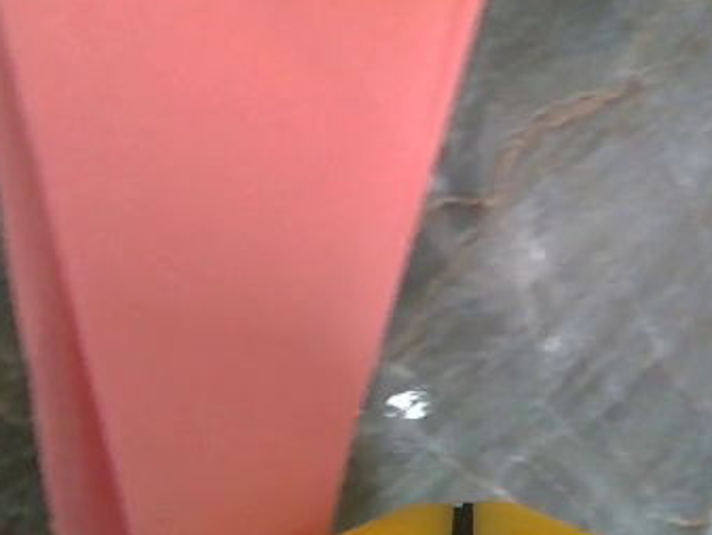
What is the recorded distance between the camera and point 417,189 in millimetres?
95

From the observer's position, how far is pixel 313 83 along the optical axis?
86mm

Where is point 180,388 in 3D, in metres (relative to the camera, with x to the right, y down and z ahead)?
(-0.017, 0.012, 0.085)

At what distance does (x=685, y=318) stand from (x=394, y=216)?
0.198ft

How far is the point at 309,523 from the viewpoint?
0.313ft

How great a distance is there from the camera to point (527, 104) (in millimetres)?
102

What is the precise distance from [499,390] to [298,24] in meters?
0.053

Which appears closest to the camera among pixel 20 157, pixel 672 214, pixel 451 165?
pixel 20 157

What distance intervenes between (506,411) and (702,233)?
46mm

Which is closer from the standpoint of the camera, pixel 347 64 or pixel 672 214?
pixel 347 64

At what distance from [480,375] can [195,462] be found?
0.124 ft

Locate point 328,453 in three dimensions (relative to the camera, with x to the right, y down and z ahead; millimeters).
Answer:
(-3, 21, 96)

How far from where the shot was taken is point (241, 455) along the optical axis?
0.090 meters

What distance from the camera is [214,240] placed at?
0.084 meters

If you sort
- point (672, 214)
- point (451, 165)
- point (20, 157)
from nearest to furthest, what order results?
point (20, 157)
point (451, 165)
point (672, 214)

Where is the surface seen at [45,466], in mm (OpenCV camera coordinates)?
(-28, 18, 80)

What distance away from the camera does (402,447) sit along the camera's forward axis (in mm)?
102

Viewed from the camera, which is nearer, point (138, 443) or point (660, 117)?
point (138, 443)

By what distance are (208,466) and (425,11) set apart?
2.12 inches

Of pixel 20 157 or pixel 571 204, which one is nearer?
pixel 20 157

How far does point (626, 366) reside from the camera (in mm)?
122

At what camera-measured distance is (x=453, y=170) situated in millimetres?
98

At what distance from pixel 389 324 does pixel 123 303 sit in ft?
0.101
